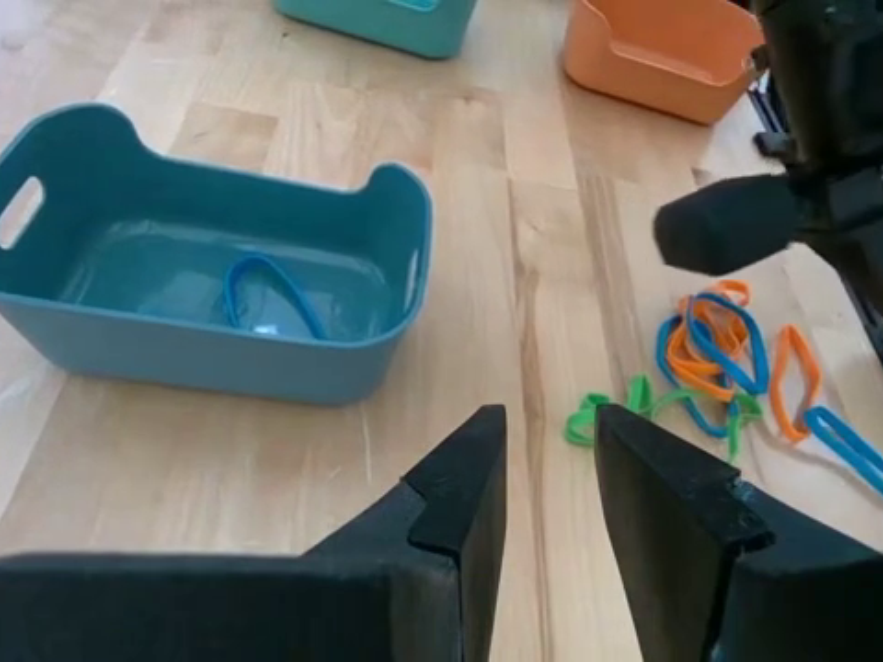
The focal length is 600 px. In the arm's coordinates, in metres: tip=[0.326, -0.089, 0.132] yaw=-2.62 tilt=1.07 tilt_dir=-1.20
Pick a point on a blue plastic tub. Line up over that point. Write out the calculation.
Blue plastic tub: at (153, 228)
Spot straight below the gripper: (421, 631)
Offset right in the picture ≈ -0.142 m
Offset up in the picture ≈ 0.159 m
Picture right, in the arm's axes = (cos(yaw), sin(yaw)) = (cos(-2.62), sin(-2.62)) = (-0.867, -0.498)
Picture up, in the arm's axes = (-sin(yaw), cos(yaw)) = (0.498, -0.867)
Move = offset right × picture right + offset up × picture up = -0.142 × (-0.867, -0.498) + 0.159 × (0.498, -0.867) = (0.202, -0.067) m
Goal = tip + move = (0.326, -0.089) + (0.202, -0.067) = (0.528, -0.156) m
Length of the move = √(0.202² + (-0.067)²) = 0.213 m
Lined up to begin with (within 0.02 m)? 0.213 ≥ 0.02, so no
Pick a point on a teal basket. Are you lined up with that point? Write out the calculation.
Teal basket: at (414, 30)
Spot straight below the gripper: (421, 631)
Offset right in the picture ≈ -0.044 m
Offset up in the picture ≈ 0.369 m
Picture right, in the arm's axes = (cos(yaw), sin(yaw)) = (cos(-2.62), sin(-2.62)) = (-0.867, -0.498)
Picture up, in the arm's axes = (-sin(yaw), cos(yaw)) = (0.498, -0.867)
Move = offset right × picture right + offset up × picture up = -0.044 × (-0.867, -0.498) + 0.369 × (0.498, -0.867) = (0.222, -0.298) m
Goal = tip + move = (0.326, -0.089) + (0.222, -0.298) = (0.548, -0.387) m
Length of the move = √(0.222² + (-0.298)²) = 0.372 m
Lined up (within 0.02 m)? 0.372 ≥ 0.02, so no
